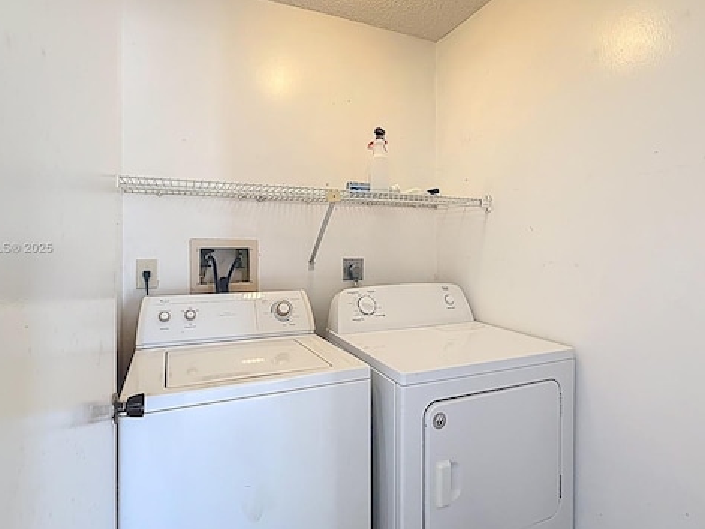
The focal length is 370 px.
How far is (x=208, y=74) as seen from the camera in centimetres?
165

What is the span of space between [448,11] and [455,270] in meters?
1.31

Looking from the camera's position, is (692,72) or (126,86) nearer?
(692,72)

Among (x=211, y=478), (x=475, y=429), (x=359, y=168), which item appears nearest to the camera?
(x=211, y=478)

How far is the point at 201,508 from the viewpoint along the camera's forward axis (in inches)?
38.2

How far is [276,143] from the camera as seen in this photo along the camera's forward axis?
1780 millimetres

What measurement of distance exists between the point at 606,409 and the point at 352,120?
1648 mm

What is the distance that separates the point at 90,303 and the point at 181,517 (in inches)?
27.2

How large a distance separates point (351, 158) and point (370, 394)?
1.23 meters

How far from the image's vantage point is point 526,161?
1601 millimetres

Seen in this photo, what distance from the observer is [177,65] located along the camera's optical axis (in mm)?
1591

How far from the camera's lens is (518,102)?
5.34 ft

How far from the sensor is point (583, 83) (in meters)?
1.37

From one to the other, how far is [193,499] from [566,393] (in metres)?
1.26

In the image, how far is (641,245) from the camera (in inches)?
47.9

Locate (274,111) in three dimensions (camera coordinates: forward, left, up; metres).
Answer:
(1.77, 0.38, 0.74)

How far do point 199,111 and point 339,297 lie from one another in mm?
1043

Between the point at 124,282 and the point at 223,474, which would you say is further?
the point at 124,282

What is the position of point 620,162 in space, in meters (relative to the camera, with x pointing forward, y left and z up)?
(1.26, -0.89, 0.34)

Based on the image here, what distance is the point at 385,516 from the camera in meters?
1.21

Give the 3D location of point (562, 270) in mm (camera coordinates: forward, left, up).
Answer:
(1469, -801, -17)

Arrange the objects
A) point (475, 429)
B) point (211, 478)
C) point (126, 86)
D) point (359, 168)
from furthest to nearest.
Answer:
point (359, 168) > point (126, 86) > point (475, 429) > point (211, 478)

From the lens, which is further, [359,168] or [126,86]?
[359,168]
